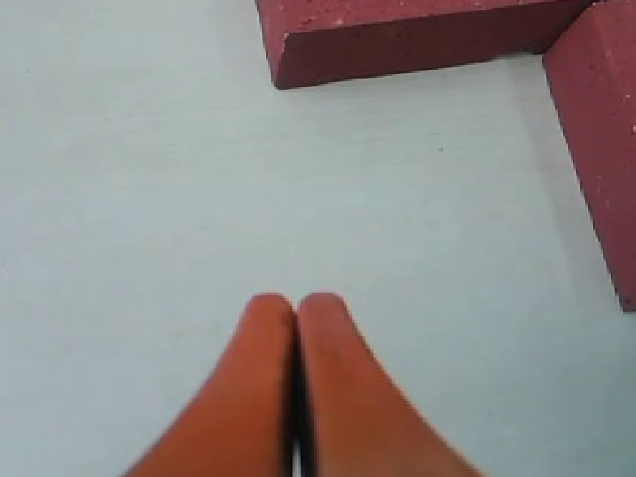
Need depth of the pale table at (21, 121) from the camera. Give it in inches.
The camera is 12.4 inches from the pale table at (21, 121).
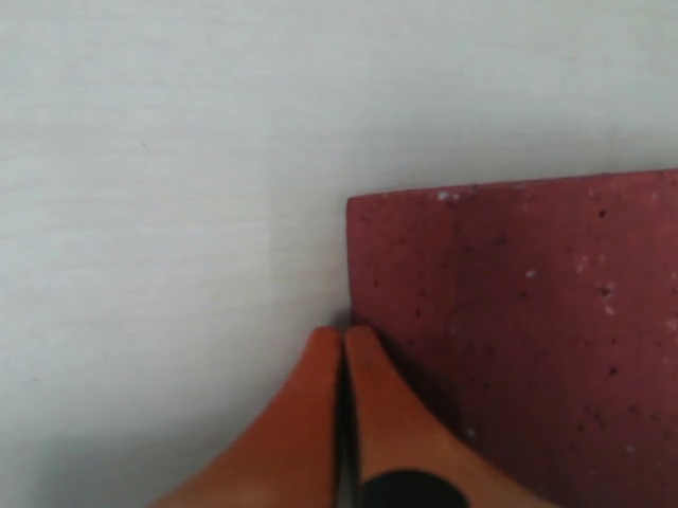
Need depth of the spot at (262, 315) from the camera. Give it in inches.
The camera is 4.9 inches from the spot at (262, 315).
